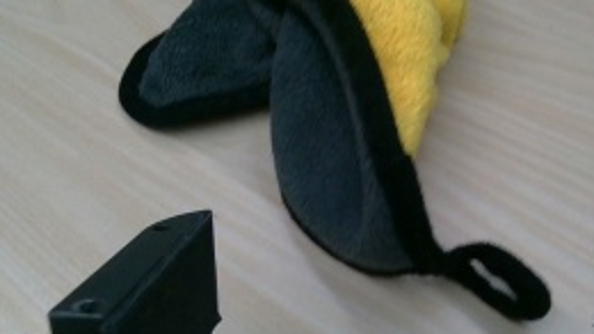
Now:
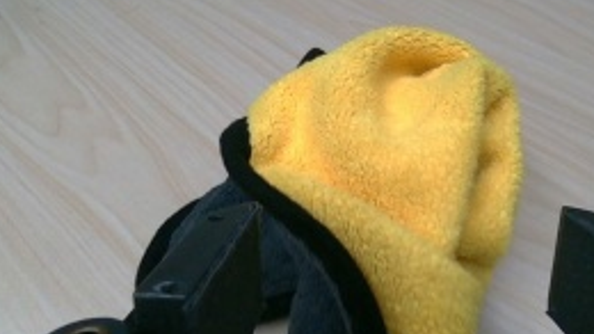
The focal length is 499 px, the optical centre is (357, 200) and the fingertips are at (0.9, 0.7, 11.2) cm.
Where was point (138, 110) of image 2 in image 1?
out of view
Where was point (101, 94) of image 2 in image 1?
out of view
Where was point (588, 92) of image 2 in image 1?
out of view
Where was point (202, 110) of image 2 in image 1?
out of view
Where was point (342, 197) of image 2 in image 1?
out of view
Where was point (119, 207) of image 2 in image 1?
[92, 44]
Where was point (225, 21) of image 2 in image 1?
out of view
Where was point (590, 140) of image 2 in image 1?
out of view
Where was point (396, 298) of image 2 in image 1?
[369, 17]
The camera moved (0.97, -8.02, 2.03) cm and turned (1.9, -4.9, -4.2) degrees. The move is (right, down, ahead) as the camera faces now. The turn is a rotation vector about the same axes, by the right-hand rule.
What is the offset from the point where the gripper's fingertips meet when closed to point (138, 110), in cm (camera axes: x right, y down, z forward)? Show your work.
Same point in image 1: out of view, so can't triangulate
Depth ~ 27.7 cm
Right of the camera = (x - centre x) * depth / focal length = (138 - 357) * 27.7 / 499 = -12.2 cm
Down from the camera = (y - centre y) * depth / focal length = (110 - 200) * 27.7 / 499 = -5.0 cm
From the fingertips = (right, down, depth) - fingertips = (-12.2, -5.0, 27.7) - (0.9, 0.7, 11.2) = (-13.1, -5.7, 16.5) cm
Between the fingers? no
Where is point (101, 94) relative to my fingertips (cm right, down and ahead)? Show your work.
Same point in image 1: out of view, so can't triangulate
Depth ~ 28.6 cm
Right of the camera = (x - centre x) * depth / focal length = (101 - 357) * 28.6 / 499 = -14.7 cm
Down from the camera = (y - centre y) * depth / focal length = (94 - 200) * 28.6 / 499 = -6.1 cm
From the fingertips = (right, down, depth) - fingertips = (-14.7, -6.1, 28.6) - (0.9, 0.7, 11.2) = (-15.6, -6.8, 17.4) cm
Between the fingers? no
